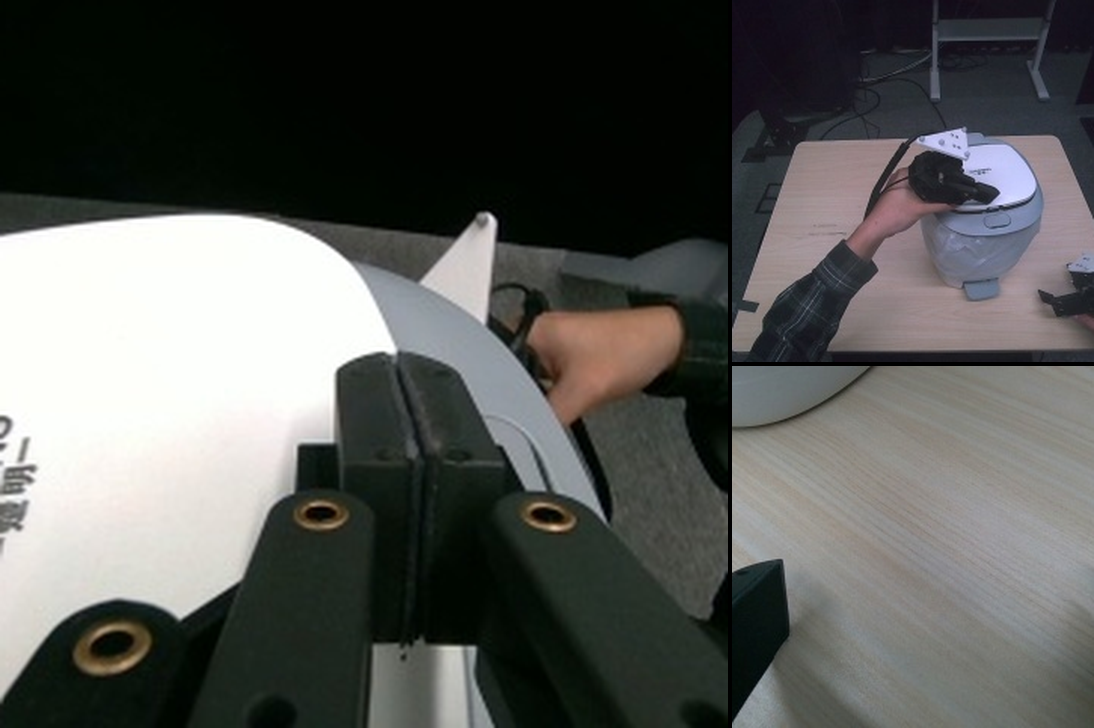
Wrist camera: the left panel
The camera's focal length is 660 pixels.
Estimate the true distance between the spot at pixel <648, 535> and the spot at pixel <662, 480>. Report lengths in m.
0.13m
Q: distance between the spot at pixel <295, 187> and the spot at pixel <49, 107> (m)?
0.49m
Is the spot at pixel <629, 390> further away from the camera than the spot at pixel <662, 480>?
no
